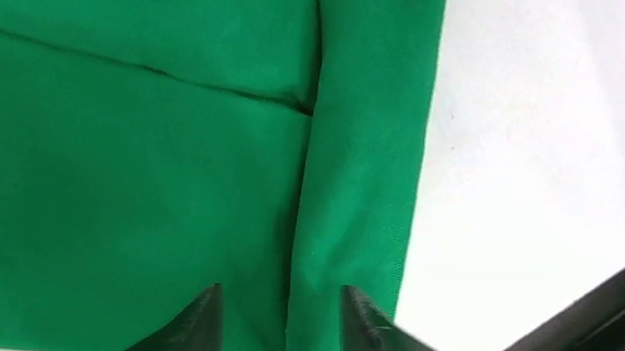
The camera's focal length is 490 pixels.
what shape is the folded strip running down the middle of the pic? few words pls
long, roughly rectangular strip
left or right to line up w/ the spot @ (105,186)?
left
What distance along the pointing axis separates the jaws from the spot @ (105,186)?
39 millimeters
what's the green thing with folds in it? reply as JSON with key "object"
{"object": "folded cloth"}
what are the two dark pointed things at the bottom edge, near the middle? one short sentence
They look like the tips of the gripper's fingers.
